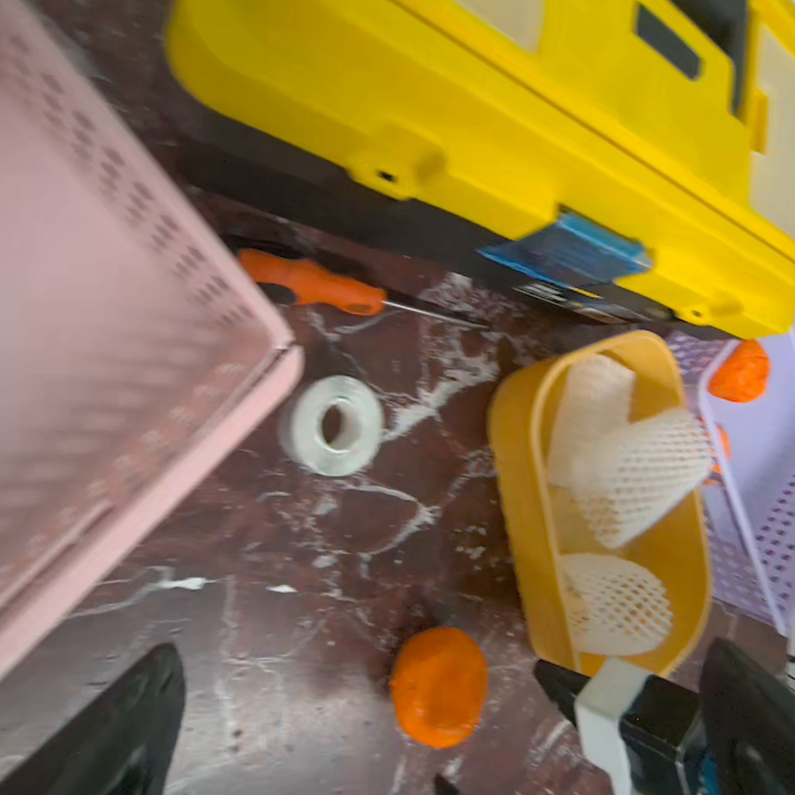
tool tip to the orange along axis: 14 centimeters.
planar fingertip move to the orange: Left 0 centimeters / down 22 centimeters.
